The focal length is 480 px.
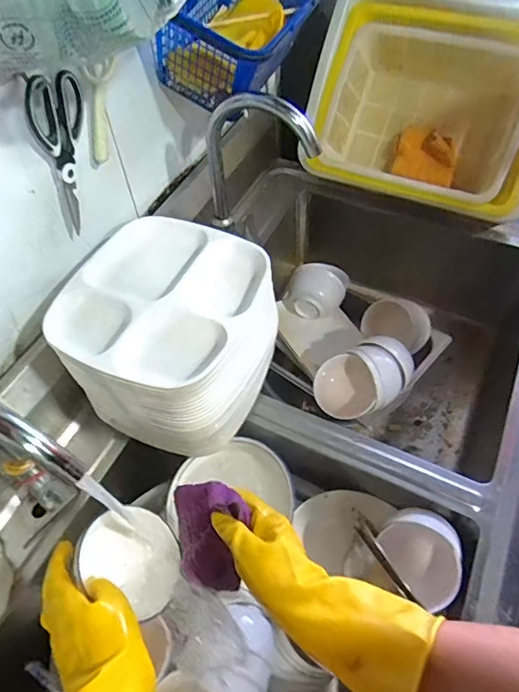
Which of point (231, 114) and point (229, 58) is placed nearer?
point (229, 58)

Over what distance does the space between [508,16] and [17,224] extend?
0.803 meters

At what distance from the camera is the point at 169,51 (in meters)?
0.665

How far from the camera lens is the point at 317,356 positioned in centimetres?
95.4

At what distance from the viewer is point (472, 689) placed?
342 mm

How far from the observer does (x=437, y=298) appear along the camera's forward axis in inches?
43.45

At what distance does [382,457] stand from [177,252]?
1.347ft

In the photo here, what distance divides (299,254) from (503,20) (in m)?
0.574

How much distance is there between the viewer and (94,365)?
551 millimetres

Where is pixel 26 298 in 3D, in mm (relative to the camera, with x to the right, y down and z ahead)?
(-312, -64, 643)

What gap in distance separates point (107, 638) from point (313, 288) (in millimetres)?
663

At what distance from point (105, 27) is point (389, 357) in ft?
1.940

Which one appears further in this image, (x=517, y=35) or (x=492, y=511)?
(x=517, y=35)

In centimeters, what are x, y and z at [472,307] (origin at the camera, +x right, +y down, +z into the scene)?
(44.5, -8.1, 100.4)

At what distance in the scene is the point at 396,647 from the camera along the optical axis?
0.369 m

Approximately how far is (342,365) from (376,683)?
0.527 m

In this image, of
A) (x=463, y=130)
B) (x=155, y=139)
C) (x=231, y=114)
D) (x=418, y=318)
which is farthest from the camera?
(x=463, y=130)

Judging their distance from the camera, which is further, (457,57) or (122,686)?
(457,57)

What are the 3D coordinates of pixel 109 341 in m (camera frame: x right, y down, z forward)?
(-0.180, -0.005, 0.576)

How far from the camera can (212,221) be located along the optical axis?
851mm

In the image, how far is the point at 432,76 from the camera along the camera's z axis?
93.7 centimetres

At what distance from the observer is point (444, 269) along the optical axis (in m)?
1.012

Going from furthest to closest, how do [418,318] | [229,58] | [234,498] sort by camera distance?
[418,318]
[229,58]
[234,498]
